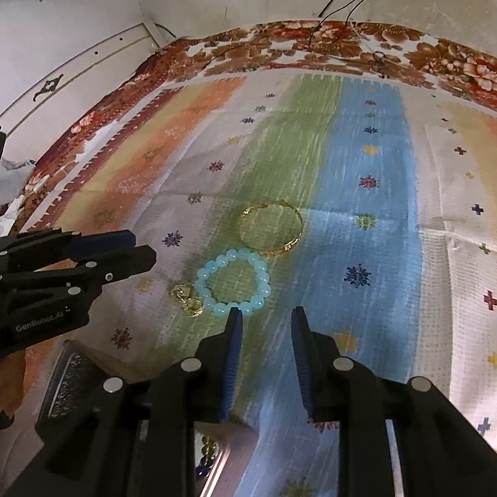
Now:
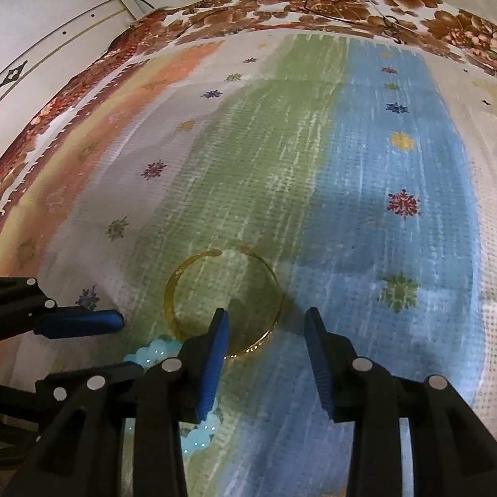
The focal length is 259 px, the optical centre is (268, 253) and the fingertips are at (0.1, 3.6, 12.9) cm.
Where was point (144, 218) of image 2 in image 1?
[215, 192]
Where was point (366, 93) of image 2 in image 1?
[351, 121]
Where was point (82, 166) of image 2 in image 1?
[150, 163]
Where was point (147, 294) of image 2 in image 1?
[221, 230]
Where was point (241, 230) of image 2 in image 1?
[278, 196]
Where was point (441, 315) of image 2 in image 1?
[391, 231]
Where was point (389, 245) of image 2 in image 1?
[359, 201]
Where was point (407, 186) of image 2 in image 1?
[371, 173]
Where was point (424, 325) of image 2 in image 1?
[381, 236]
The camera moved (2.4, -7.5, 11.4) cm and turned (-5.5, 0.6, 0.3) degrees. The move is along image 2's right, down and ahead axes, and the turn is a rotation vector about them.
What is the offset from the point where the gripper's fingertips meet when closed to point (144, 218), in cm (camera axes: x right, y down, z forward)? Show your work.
Same point in image 1: (215, 192)
Lens distortion: too large to triangulate
Estimated depth ~ 17.1 cm
Right of the camera ~ -9.0 cm
Down from the camera ~ -2.6 cm
From the fingertips = (right, down, depth) - fingertips = (-9.0, -2.6, 17.1) - (0.1, 3.6, 12.9) = (-9.1, -6.2, 4.2) cm
Between the fingers? no
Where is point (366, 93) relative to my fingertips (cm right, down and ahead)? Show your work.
Same point in image 1: (351, 121)
Lens distortion: too large to triangulate
Estimated depth ~ 20.9 cm
Right of the camera ~ 9.8 cm
Down from the camera ~ -16.0 cm
From the fingertips = (right, down, depth) - fingertips = (9.8, -16.0, 20.9) - (0.1, 3.6, 12.9) = (9.7, -19.6, 8.0) cm
Between the fingers? no
